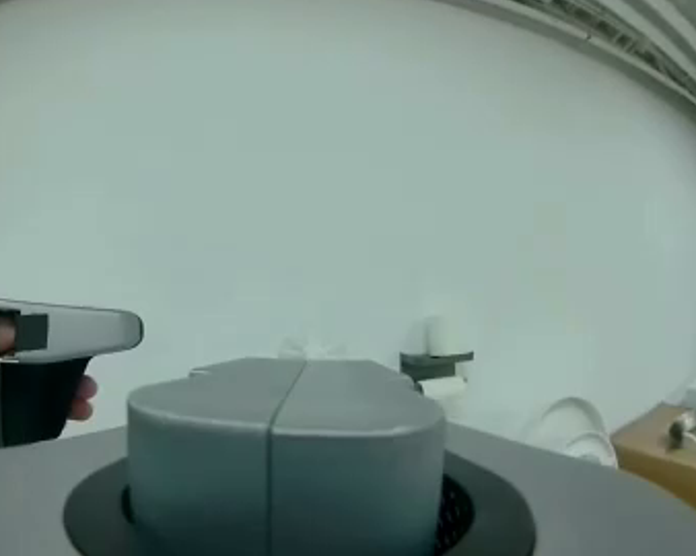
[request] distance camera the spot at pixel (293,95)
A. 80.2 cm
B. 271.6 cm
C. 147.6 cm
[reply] A
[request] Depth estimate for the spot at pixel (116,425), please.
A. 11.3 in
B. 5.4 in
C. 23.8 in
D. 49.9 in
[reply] C
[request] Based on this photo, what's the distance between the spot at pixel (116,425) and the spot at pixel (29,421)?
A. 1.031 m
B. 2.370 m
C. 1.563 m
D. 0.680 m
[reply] D
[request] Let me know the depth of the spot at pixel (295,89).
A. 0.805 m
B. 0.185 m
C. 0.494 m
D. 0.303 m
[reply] A
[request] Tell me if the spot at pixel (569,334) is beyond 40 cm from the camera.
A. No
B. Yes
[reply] B
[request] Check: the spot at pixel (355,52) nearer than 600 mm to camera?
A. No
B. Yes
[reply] A
